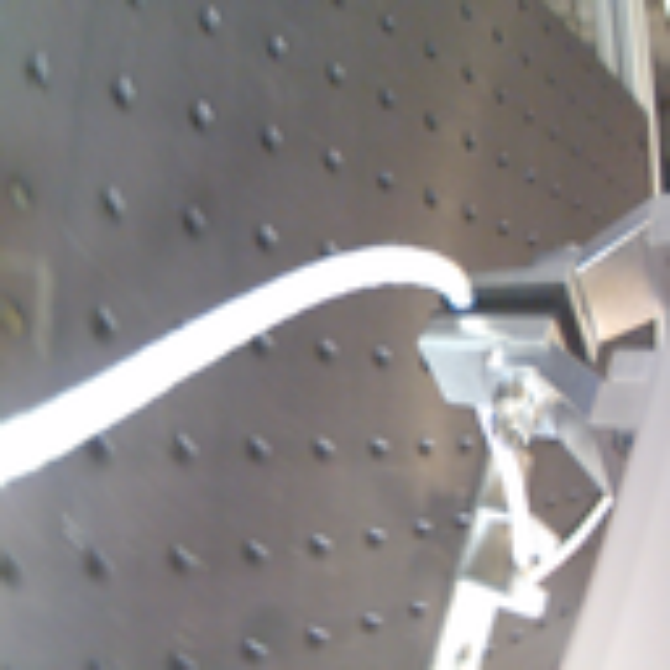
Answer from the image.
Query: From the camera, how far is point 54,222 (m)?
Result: 0.129
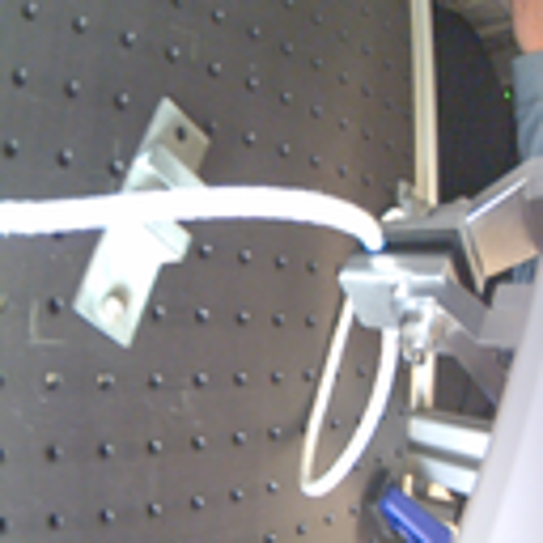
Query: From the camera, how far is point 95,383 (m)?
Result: 0.187
